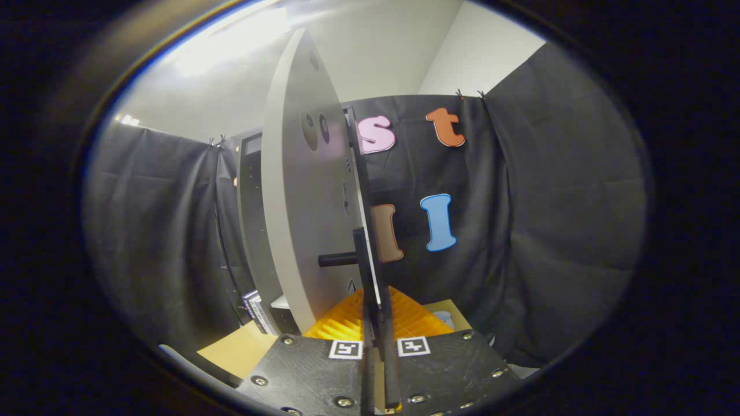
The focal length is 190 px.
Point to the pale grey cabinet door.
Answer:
[300,219]

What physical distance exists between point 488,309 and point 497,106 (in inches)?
52.59

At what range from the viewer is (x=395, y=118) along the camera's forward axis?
0.810 meters

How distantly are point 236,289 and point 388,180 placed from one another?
3.723 ft

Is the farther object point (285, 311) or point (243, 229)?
point (285, 311)

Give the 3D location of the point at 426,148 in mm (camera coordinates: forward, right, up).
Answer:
(810, 242, 360)

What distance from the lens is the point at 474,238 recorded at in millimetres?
809

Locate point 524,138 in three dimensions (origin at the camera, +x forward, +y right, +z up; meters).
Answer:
(0.611, 0.702, 0.414)

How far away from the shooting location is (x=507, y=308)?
78.4 cm

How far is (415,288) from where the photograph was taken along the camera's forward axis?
845 millimetres

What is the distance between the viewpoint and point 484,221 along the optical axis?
31.37 inches

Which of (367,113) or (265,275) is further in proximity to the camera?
(367,113)

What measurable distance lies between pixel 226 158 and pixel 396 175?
1029 mm

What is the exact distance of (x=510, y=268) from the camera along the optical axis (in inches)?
31.30

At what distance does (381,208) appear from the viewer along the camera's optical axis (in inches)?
32.38

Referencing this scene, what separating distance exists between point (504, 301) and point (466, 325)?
483 millimetres

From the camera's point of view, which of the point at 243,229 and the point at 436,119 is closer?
the point at 243,229

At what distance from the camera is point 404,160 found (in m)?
0.814
